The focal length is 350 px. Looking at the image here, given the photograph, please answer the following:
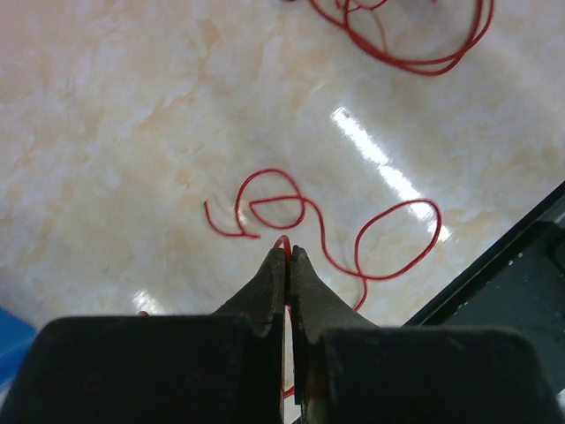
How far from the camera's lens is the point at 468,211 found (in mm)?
281

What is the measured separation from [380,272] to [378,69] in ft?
0.529

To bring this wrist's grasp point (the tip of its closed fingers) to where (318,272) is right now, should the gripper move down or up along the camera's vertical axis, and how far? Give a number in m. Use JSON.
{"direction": "down", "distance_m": 0.029}

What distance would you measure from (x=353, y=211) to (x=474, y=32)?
6.72 inches

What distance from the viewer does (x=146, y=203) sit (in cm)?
26.7

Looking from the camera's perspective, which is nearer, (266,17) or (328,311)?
(328,311)

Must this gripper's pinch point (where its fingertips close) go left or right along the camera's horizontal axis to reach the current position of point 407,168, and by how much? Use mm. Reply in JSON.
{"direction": "right", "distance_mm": 95}

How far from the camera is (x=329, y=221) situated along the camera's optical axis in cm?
27.6

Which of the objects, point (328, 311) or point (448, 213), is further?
point (448, 213)

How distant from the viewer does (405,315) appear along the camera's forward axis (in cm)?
28.5

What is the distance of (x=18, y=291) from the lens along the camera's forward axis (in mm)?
268

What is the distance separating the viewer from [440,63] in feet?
0.886

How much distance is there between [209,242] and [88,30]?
183mm

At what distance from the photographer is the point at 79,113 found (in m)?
0.259

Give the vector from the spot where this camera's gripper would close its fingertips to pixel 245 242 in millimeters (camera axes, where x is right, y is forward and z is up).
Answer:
(-34, 124, -4)

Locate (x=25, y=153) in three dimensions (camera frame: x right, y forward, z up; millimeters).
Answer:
(-199, 260, 45)

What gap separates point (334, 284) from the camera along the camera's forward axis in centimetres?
28.0

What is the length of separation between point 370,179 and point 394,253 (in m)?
0.064

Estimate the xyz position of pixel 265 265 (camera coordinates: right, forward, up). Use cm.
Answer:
(-0.8, 12.0, -1.8)

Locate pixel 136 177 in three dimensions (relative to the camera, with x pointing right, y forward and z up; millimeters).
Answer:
(-116, 265, 27)

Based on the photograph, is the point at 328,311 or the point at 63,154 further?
the point at 63,154

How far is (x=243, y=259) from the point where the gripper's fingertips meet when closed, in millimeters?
132

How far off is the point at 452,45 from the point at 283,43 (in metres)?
0.133

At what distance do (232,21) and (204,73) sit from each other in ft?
0.147

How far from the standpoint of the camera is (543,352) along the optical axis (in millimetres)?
287
